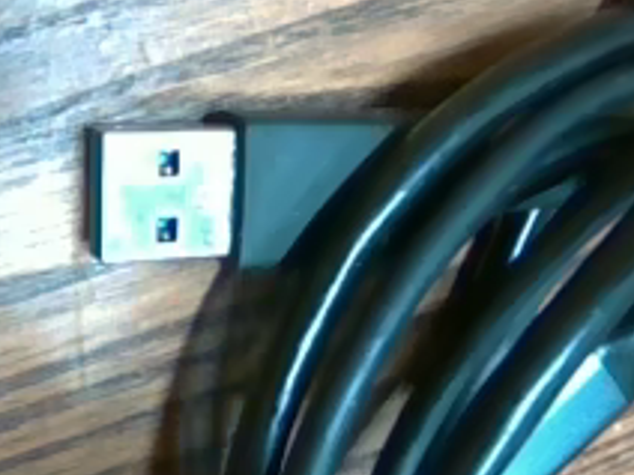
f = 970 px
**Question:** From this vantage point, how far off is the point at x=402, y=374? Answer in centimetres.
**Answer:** 11 centimetres.

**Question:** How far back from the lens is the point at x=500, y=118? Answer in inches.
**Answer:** 4 inches.

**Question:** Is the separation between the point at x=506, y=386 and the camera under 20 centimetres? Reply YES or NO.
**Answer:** YES.

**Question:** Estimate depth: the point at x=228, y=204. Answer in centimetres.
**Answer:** 9 centimetres.

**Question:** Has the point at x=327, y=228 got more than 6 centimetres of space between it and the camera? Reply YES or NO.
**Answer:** YES.

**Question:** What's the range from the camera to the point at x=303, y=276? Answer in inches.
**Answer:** 4 inches.

